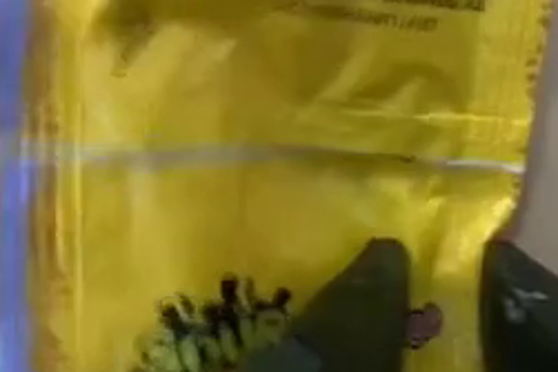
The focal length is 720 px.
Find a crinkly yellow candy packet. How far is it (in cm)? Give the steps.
Location: (270, 114)
Endpoints: (30, 107), (520, 177)
Size in pixels = √((520 − 30)² + (177 − 107)²) = 495 px
Actual size ≈ 6.6 cm
Distance from the camera = focal length × actual size ÷ size in pixels = 720 × 6.6 ÷ 495 = 9.6 cm
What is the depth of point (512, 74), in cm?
10.1
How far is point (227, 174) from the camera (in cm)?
9.3
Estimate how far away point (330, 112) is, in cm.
9.6
